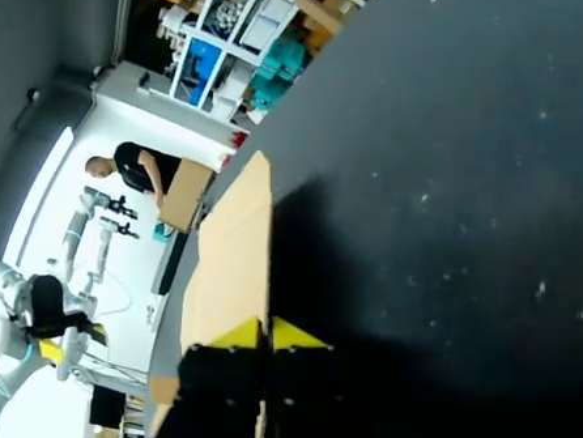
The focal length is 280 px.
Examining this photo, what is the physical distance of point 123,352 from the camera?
8.009 ft

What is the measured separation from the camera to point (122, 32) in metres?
2.454

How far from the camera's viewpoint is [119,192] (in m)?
2.862

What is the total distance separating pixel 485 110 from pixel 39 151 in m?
3.900

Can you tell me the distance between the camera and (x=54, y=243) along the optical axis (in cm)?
230.6

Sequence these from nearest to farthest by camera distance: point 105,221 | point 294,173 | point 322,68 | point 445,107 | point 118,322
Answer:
point 445,107
point 294,173
point 322,68
point 105,221
point 118,322

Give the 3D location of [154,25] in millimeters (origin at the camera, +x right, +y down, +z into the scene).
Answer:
(-1802, -2677, 2712)

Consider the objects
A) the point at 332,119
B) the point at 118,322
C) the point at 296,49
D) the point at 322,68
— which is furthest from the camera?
the point at 118,322

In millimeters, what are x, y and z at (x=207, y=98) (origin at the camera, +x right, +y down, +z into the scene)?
(-1075, -1577, 3208)

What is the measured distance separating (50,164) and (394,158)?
11.609 feet

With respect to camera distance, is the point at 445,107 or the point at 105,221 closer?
the point at 445,107

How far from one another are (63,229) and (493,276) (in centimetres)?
359.5

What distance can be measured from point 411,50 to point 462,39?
0.046 metres

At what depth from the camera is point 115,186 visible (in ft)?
9.332

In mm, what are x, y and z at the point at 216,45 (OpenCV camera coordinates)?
(-715, -1753, 2274)

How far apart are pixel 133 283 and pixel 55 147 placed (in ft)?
6.183

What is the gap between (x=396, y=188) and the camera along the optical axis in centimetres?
12.3

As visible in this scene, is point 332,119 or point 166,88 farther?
point 166,88

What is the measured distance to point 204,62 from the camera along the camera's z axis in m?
2.551

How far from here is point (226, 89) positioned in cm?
277.9

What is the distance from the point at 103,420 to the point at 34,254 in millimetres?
2180

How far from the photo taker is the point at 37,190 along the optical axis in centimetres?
207.6
